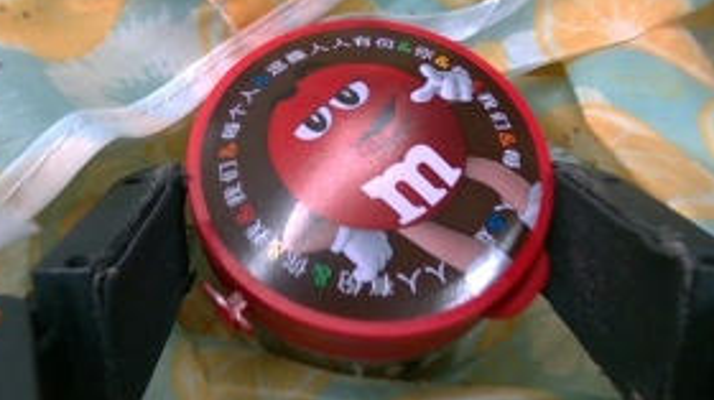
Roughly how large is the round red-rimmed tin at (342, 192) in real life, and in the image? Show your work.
True size ≈ 5.3 cm
Endpoints: (189, 192), (552, 192)
Size in the image = 552 - 189 = 363 px
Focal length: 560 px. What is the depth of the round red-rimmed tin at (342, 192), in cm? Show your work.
Distance = focal length × true size / size in the image = 560 × 5.3 / 363 = 8.2 cm
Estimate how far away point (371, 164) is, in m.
0.08
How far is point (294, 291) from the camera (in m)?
0.08
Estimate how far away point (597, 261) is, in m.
0.08
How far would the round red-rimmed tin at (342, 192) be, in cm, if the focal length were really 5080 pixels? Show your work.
Distance = focal length × true size / size in the image = 5080 × 5.3 / 363 = 74.2 cm
